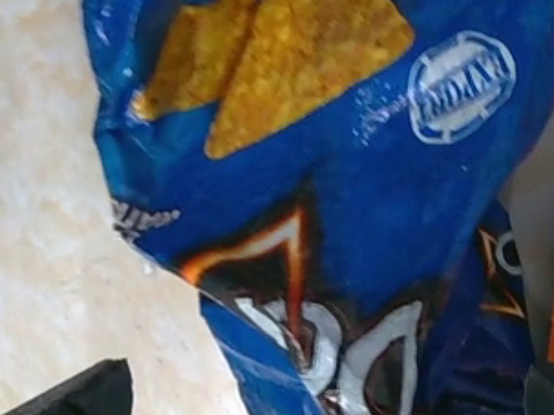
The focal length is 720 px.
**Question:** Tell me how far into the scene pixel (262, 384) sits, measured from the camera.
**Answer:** 0.249 meters

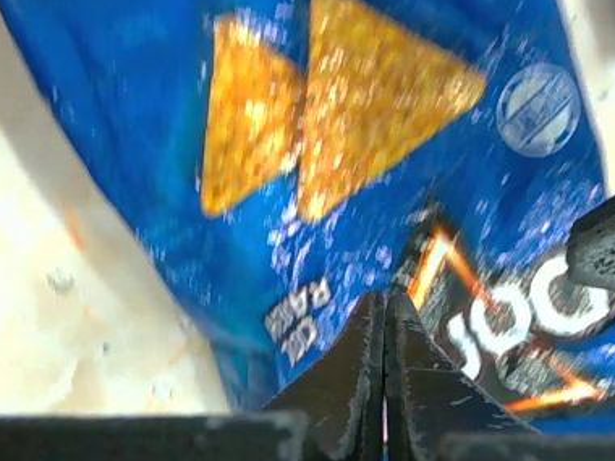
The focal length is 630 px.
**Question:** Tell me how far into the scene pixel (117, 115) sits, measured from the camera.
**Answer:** 0.182 meters

